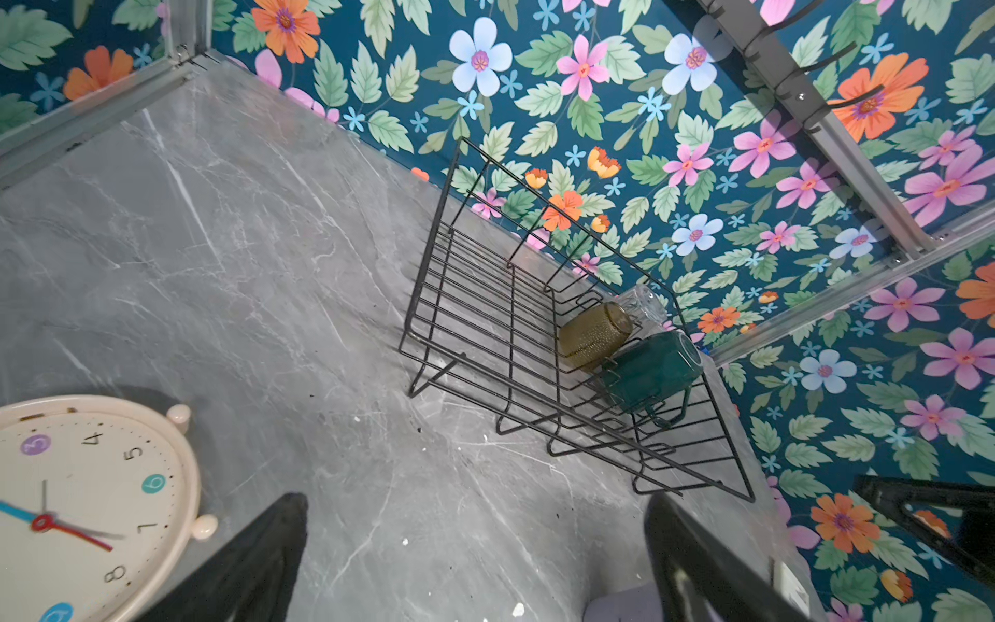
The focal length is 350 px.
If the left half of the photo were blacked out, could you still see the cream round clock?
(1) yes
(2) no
(2)
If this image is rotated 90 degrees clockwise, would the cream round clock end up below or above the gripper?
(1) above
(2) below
(1)
